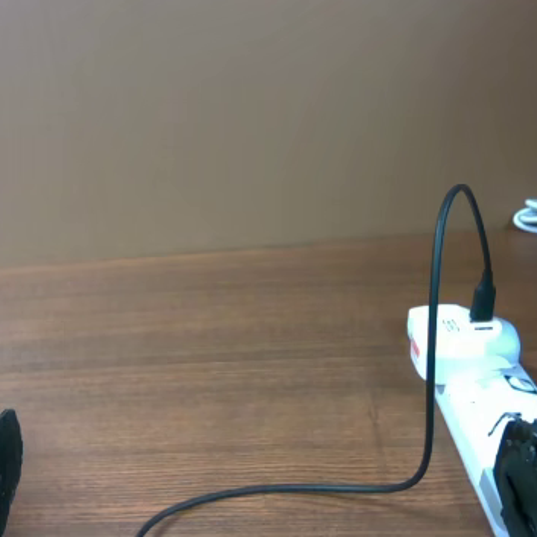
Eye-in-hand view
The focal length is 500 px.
**Question:** If something struck the white plug @ <486, 393> on its left as seen in the photo, would the white plug @ <486, 393> move toward the edge or the middle of the frame?
**Answer:** the edge

**Question:** If the white plug @ <486, 393> gets towed away from the middle of the image, which side goes last, right or left?
**Answer:** left

